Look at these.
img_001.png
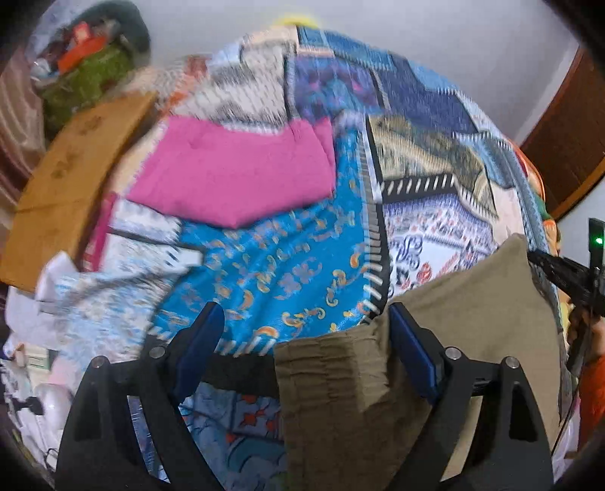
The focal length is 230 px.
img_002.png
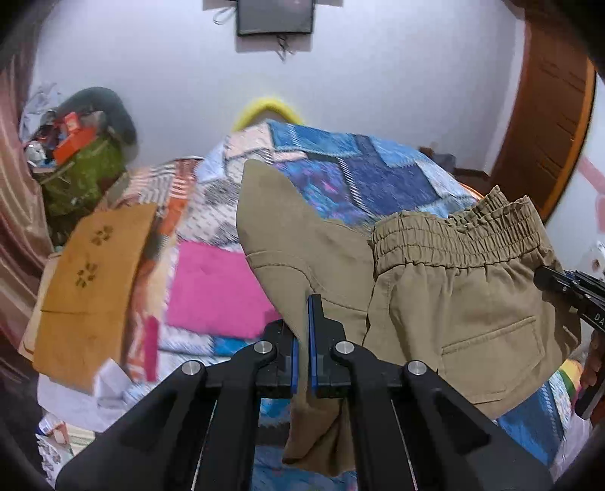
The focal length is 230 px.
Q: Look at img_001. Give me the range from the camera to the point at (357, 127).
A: It's roughly 10.2 inches from the lens.
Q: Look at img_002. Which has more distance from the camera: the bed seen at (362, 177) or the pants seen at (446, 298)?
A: Probably the bed.
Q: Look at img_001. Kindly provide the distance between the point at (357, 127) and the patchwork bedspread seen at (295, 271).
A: I'd say 7.8 inches.
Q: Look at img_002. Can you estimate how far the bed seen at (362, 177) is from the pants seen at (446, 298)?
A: Roughly 18.9 inches in a straight line.
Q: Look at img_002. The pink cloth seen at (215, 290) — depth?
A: That's 13.8 inches.
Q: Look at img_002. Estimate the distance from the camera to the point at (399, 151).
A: Maybe 23.8 inches.
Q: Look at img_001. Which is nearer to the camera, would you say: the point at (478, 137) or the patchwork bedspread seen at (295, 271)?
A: The patchwork bedspread seen at (295, 271) is nearer.
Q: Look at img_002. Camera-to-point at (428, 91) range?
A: About 47.0 inches.
